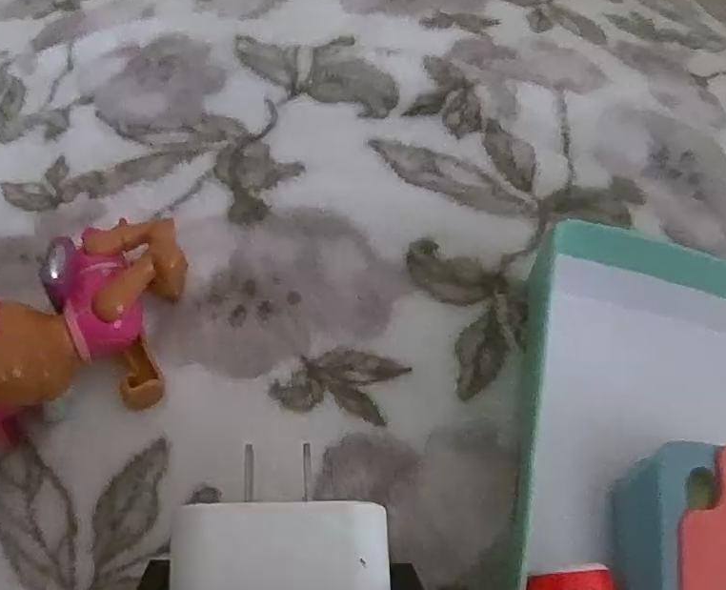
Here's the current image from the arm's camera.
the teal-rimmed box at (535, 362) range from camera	5.3 in.
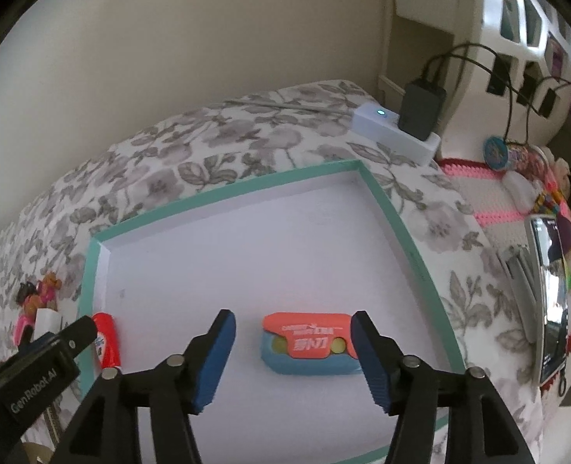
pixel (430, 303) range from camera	5.9 in.
